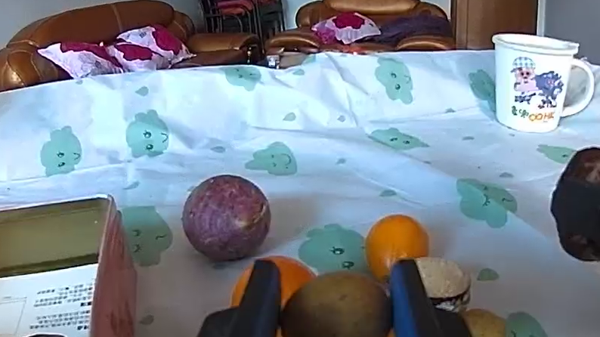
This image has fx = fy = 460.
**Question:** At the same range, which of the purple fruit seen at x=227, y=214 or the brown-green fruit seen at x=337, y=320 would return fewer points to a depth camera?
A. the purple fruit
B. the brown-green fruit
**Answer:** B

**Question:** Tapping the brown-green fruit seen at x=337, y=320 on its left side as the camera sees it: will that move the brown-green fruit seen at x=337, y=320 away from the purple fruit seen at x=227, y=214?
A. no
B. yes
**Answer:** B

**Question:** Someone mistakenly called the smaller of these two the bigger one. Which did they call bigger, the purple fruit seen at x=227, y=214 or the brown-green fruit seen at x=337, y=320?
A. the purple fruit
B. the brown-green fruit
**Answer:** B

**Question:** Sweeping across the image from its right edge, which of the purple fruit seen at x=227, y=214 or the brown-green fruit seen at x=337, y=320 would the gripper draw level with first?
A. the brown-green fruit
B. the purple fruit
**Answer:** A

